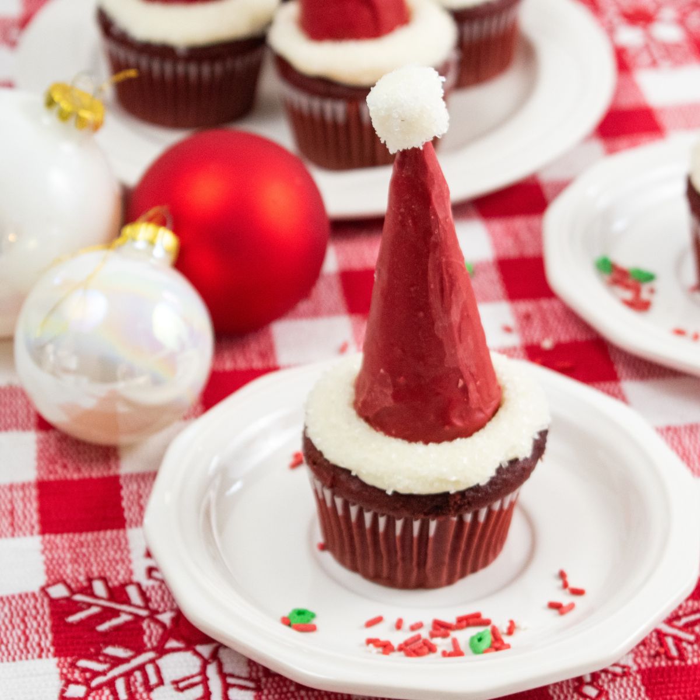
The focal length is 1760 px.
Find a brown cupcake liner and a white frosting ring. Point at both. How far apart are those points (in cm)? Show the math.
Brown cupcake liner: pixel (412, 541), depth: about 51.7 cm
White frosting ring: pixel (420, 455), depth: about 49.9 cm
Difference in the image plane: about 2.6 cm
Depth difference = 51.7 - 49.9 = 1.8 cm
Straight-line distance = sqrt(difference in the image plane^2 + depth difference^2) = sqrt(2.6^2 + 1.8^2) = 3.2 cm
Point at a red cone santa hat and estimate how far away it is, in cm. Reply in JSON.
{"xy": [422, 284], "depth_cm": 48.0}
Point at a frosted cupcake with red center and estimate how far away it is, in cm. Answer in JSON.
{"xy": [422, 388], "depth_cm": 49.6}
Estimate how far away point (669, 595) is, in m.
0.50
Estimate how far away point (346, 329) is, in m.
0.66
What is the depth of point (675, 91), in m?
0.79
